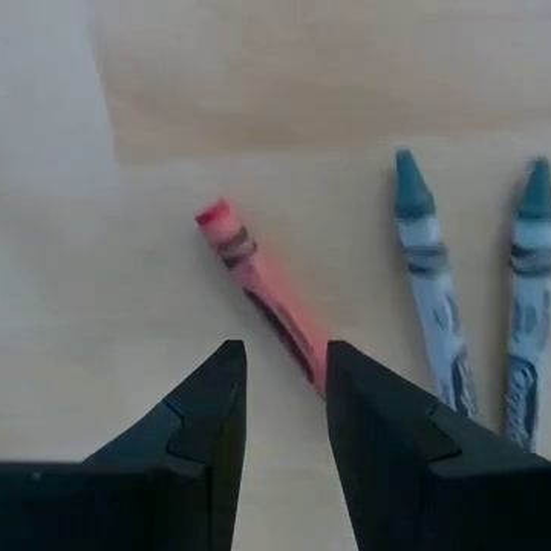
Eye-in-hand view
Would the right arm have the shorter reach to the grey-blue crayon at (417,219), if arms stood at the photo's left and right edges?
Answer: Yes.
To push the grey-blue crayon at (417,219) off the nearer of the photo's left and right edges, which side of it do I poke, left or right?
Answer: Left.
